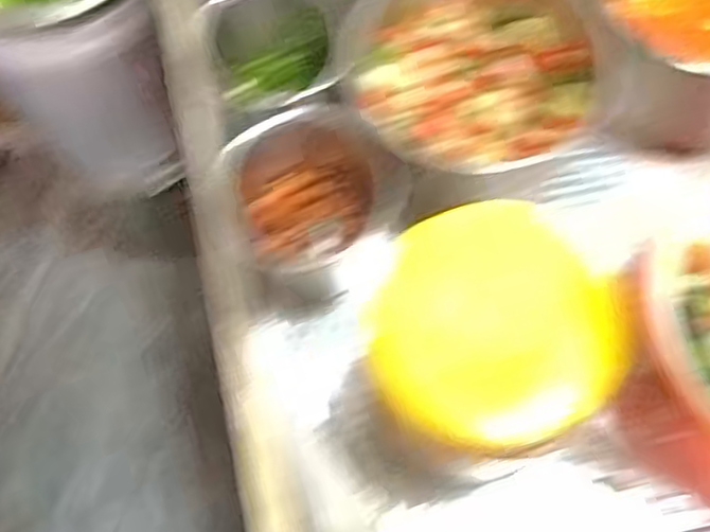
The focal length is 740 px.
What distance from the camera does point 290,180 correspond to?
1.750 ft

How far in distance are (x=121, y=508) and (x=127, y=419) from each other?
0.152 meters

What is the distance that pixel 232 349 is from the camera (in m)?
0.471

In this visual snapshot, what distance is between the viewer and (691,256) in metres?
0.490

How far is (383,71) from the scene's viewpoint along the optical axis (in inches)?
21.87

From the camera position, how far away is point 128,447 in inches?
51.89

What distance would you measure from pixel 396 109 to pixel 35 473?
1.026m

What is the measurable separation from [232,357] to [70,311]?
3.183 ft

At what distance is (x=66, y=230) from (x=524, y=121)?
100.0 centimetres

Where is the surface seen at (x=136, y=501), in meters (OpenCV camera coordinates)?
(-0.383, 0.413, 1.292)

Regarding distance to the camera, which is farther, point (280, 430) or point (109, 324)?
point (109, 324)

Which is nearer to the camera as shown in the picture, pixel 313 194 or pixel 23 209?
pixel 313 194

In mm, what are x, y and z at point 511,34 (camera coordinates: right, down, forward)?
(120, -178, 566)

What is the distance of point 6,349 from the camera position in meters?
1.302

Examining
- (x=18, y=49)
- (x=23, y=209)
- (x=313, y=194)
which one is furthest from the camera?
(x=23, y=209)

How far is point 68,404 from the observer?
1315mm

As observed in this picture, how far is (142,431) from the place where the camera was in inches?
52.27

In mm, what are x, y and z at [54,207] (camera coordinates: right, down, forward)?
(-540, -106, 1327)

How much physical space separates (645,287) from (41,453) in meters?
1.126

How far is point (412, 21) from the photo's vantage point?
0.560 metres

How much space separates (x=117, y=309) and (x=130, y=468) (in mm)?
286

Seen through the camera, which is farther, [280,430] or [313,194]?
[313,194]

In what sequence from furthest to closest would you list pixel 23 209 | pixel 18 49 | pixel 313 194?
1. pixel 23 209
2. pixel 18 49
3. pixel 313 194
